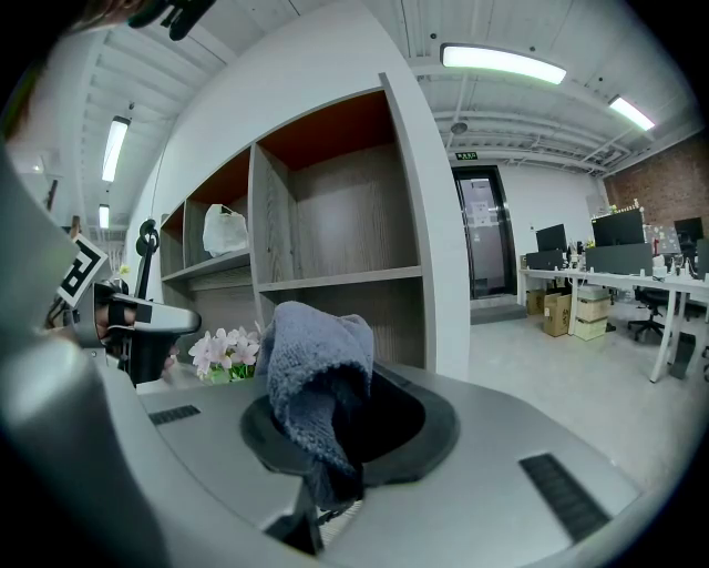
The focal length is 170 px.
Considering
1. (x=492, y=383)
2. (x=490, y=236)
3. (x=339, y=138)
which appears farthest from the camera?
(x=490, y=236)

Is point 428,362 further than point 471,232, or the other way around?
point 471,232

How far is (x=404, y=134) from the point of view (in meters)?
0.165

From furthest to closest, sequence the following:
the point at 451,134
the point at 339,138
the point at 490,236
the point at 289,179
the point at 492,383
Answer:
1. the point at 490,236
2. the point at 451,134
3. the point at 492,383
4. the point at 289,179
5. the point at 339,138

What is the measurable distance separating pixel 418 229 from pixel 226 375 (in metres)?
0.433

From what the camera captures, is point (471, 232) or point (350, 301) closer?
point (350, 301)

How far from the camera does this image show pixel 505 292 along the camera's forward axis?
7.490 feet

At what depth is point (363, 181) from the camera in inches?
12.26

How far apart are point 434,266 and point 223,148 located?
0.830 m

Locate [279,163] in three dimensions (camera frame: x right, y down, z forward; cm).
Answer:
(-16.3, -25.2, 30.3)

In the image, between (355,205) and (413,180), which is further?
(355,205)

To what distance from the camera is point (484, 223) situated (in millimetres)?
2304

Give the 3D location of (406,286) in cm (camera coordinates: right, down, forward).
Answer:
(9.5, 1.3, 30.5)

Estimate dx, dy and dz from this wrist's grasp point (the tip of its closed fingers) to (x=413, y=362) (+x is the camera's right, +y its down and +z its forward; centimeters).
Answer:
(12.4, 11.2, 19.7)

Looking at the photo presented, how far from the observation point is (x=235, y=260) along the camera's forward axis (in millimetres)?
291

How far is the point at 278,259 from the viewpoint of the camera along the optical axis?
299 mm

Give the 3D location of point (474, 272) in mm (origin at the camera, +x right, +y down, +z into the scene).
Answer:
(1989, -121, 2438)

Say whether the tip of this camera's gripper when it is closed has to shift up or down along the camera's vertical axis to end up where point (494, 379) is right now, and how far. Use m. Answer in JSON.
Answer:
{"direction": "down", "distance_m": 0.805}

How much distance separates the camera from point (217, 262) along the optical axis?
278 millimetres

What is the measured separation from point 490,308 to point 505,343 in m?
0.939

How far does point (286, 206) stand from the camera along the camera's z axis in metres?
0.328

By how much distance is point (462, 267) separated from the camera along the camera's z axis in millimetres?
278

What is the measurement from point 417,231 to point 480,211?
313.5cm

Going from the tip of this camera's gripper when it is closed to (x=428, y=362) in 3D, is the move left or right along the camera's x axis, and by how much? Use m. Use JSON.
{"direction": "right", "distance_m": 0.096}

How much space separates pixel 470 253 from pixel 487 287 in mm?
664

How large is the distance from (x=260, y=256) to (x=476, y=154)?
3.163m

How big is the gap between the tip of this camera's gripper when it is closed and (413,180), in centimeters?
19.3
